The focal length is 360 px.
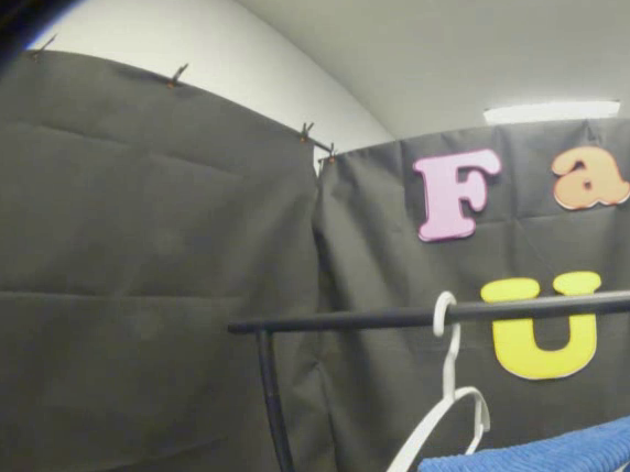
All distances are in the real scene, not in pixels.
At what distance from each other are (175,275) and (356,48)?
213.4 cm

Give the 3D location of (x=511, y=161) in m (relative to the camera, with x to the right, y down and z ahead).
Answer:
(0.613, -0.309, 1.010)

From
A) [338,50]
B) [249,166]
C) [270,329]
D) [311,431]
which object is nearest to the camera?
[270,329]

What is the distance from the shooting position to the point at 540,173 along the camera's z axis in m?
0.943

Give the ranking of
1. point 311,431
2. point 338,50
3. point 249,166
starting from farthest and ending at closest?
1. point 338,50
2. point 249,166
3. point 311,431

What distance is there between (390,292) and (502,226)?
419 mm

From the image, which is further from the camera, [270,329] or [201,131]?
[201,131]

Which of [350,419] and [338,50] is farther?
[338,50]

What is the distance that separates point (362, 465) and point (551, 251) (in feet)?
3.138

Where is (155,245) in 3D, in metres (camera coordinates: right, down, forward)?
(-0.412, 0.006, 0.836)

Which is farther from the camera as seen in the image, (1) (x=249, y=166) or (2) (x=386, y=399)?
(1) (x=249, y=166)

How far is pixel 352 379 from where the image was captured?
984 mm

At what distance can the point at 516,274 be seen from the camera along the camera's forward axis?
0.877 metres

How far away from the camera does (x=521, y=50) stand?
5.948ft

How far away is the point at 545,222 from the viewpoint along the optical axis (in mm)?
881

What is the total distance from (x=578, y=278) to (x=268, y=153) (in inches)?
45.10

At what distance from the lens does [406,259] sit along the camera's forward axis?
3.475 ft

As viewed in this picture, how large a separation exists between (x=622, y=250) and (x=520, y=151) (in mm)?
505

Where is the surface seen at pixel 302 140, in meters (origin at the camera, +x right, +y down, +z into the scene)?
(-0.080, -0.465, 1.479)

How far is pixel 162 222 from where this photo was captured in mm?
875

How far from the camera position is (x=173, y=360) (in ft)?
2.419

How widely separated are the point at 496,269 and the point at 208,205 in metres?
0.869

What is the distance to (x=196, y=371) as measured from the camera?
2.513 ft
